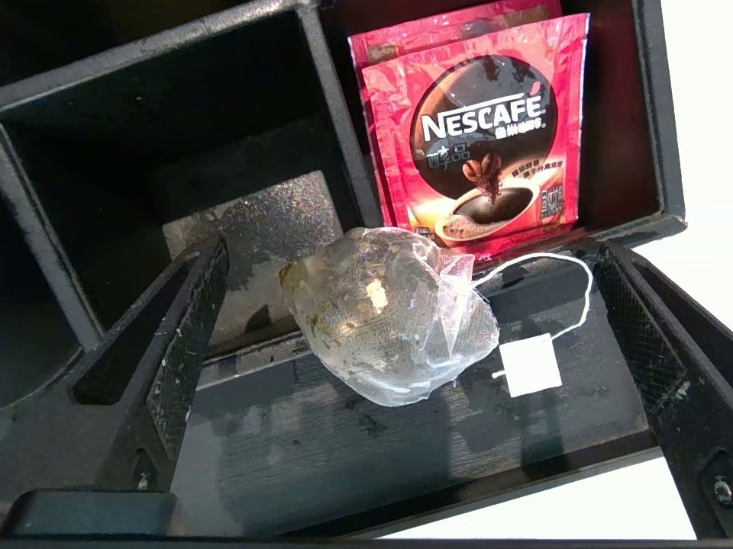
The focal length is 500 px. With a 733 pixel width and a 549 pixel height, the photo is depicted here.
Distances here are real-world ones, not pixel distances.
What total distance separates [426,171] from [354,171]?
1.56 inches

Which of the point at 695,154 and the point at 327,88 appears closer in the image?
the point at 327,88

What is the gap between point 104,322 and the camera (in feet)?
0.44

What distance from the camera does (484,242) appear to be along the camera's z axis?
0.18 m

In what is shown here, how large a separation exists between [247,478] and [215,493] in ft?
0.05

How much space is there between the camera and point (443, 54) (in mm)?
142

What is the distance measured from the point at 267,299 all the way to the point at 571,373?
12.4 cm

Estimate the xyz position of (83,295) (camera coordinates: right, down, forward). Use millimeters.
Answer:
(-74, 5, 130)

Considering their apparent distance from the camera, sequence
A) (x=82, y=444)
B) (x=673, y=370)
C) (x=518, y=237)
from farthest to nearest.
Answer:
(x=518, y=237)
(x=673, y=370)
(x=82, y=444)

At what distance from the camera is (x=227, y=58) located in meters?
0.13

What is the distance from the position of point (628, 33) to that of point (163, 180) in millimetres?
158

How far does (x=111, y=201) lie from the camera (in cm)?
15.4

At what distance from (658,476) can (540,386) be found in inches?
2.53

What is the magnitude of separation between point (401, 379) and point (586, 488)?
0.433ft

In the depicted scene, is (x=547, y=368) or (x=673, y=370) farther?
(x=547, y=368)

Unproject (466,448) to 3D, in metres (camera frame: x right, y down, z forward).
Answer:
(0.040, 0.070, 0.197)

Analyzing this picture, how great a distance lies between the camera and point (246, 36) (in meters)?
0.12

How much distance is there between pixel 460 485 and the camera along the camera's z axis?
0.20m

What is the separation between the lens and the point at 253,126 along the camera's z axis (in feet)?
0.58

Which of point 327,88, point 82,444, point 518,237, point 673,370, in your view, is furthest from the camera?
point 518,237

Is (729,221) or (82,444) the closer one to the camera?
(82,444)

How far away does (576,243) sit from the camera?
0.14m

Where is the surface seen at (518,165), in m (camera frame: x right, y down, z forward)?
(0.049, -0.035, 0.159)
